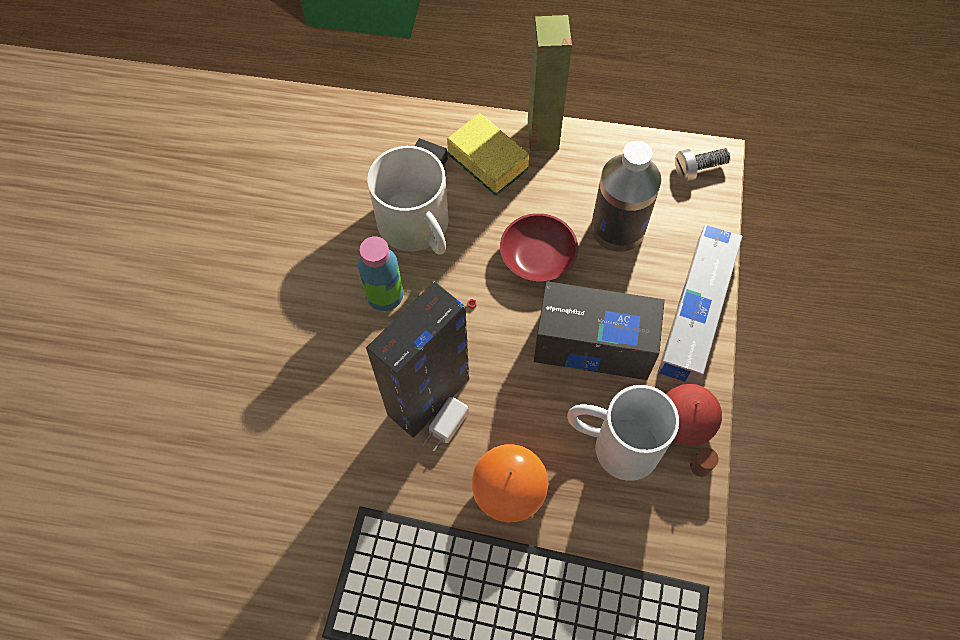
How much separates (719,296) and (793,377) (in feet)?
3.49

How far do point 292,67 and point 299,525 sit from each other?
1.70 meters

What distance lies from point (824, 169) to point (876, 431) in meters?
0.68

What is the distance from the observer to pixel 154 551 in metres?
0.88

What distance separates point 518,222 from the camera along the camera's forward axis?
1016 millimetres

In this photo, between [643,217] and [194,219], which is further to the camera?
[194,219]

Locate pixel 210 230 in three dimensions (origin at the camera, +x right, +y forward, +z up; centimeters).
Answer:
(-32.5, 104.0, 10.8)

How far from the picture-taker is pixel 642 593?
0.84 meters

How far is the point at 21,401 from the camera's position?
949 millimetres

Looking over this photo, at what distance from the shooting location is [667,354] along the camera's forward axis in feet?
3.04

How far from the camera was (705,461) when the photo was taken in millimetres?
882

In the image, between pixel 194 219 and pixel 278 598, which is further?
pixel 194 219

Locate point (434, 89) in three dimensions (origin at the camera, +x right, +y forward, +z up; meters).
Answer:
(-0.120, 2.270, 0.606)

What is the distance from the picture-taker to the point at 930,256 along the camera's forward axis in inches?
80.49

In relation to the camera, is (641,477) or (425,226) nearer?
(641,477)

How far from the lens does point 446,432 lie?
2.981 feet

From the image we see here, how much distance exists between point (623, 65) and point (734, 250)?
57.10 inches

